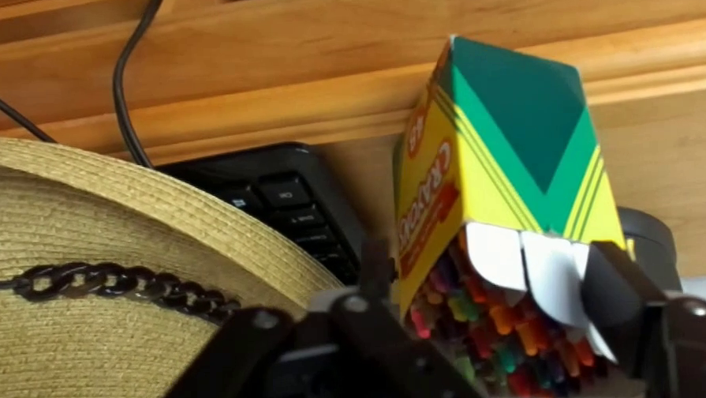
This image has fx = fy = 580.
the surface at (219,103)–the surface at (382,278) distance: 17.5 cm
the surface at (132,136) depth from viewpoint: 25.7 cm
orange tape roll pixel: No orange tape roll in this image
